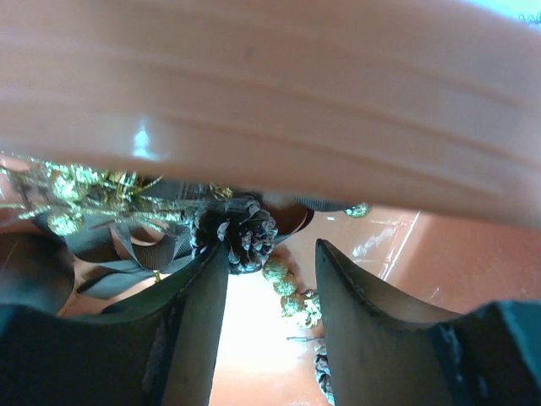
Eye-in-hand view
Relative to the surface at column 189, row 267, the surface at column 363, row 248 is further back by eight centimetres.
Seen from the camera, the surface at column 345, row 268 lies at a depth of eleven centimetres.
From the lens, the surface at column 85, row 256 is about sixteen centimetres away.
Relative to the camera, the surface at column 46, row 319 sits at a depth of four centimetres.
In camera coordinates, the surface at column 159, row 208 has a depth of fourteen centimetres.
